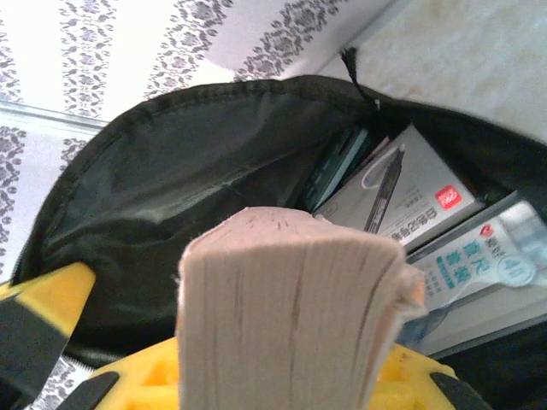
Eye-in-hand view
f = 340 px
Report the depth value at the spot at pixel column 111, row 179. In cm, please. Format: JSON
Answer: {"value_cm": 20.3}
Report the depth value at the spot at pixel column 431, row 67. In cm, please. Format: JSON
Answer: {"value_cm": 36.3}
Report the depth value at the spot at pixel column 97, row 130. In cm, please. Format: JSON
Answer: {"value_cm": 72.4}
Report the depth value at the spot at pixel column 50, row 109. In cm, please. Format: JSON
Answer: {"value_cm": 68.3}
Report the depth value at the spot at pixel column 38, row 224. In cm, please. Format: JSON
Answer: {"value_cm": 19.2}
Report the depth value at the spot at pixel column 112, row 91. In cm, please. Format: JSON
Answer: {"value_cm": 63.2}
